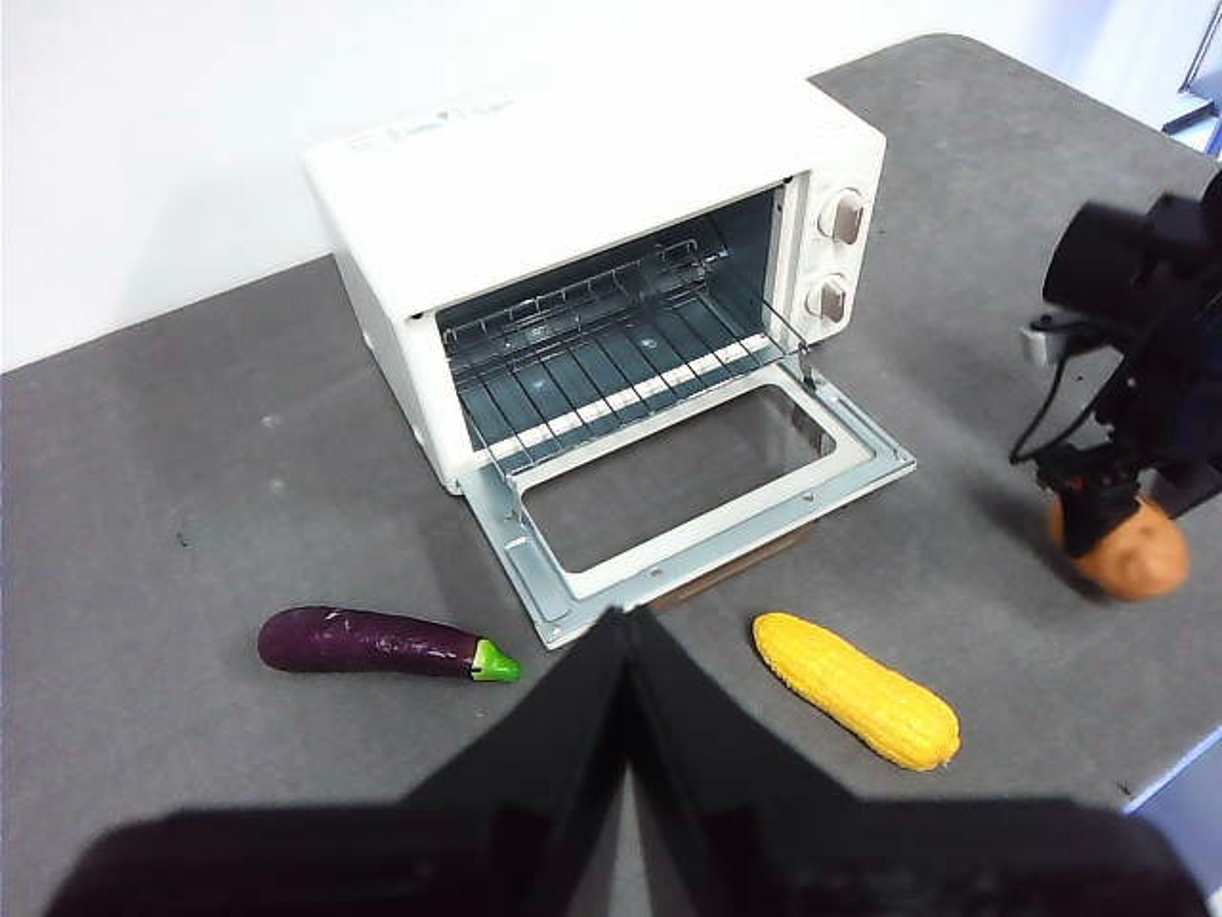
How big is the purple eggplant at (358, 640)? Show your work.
Real size: about 15.5 cm
Edges: (258, 636), (497, 647)
Size in the image = sqrt((497 - 258)^2 + (647 - 636)^2) = 239 px
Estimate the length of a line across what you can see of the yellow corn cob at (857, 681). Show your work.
Real size: about 4.1 cm
Edges: (834, 717), (872, 659)
Size in the image = sqrt((872 - 834)^2 + (717 - 659)^2) = 69 px
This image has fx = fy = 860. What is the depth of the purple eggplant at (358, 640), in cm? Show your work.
Distance = focal length * real size / size in the image = 860 * 15.5 / 239 = 55.8 cm
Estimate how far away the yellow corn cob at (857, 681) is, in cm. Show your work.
Distance = focal length * real size / size in the image = 860 * 4.1 / 69 = 51.1 cm
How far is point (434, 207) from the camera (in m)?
0.558
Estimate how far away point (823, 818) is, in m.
0.056
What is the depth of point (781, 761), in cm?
8.4
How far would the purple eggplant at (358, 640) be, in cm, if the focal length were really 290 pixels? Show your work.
Distance = focal length * real size / size in the image = 290 * 15.5 / 239 = 18.8 cm
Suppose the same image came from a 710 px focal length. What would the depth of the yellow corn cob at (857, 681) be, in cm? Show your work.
Distance = focal length * real size / size in the image = 710 * 4.1 / 69 = 42.2 cm
